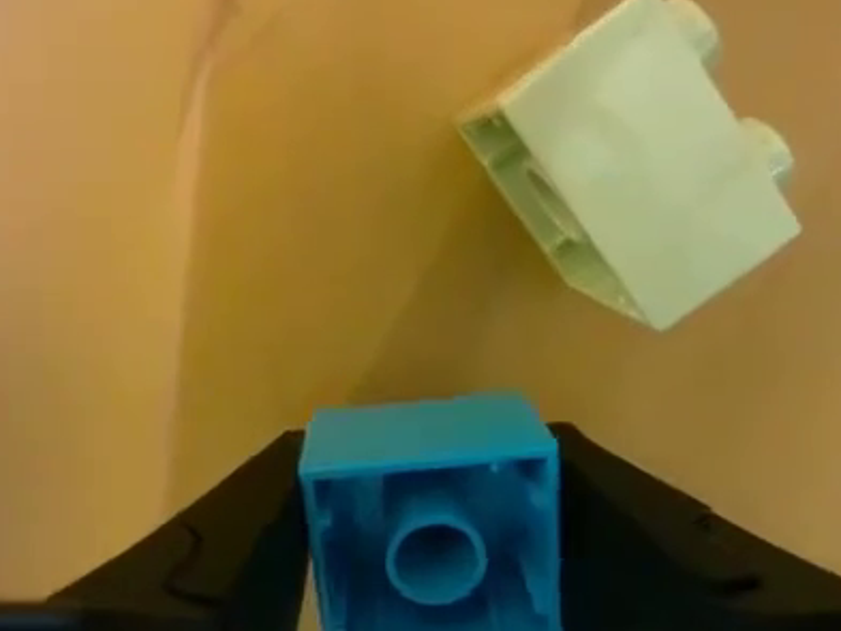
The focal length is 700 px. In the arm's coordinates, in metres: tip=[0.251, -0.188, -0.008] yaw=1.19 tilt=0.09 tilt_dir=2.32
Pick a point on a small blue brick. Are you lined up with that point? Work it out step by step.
Small blue brick: pixel (429, 475)
Spot straight below the gripper: (420, 455)
Gap right in the image ≈ -0.002 m
Gap up in the image ≈ 0.005 m (measured in the arm's xy plane; from this camera angle, the point appears below the landing spot)
Image right, in the arm's axes = (cos(yaw), sin(yaw)) = (cos(1.19), sin(1.19)) = (0.372, 0.928)
Image up, in the arm's axes = (-sin(yaw), cos(yaw)) = (-0.928, 0.372)
Move = gap right × image right + gap up × image up = -0.002 × (0.372, 0.928) + 0.005 × (-0.928, 0.372) = (-0.005, 0.000) m
Goal = tip + move = (0.251, -0.188) + (-0.005, 0.000) = (0.246, -0.188) m
Distance to move = √((-0.005)² + 0.000²) = 0.005 m
Lined up (within 0.02 m)? 0.005 < 0.02, so yes
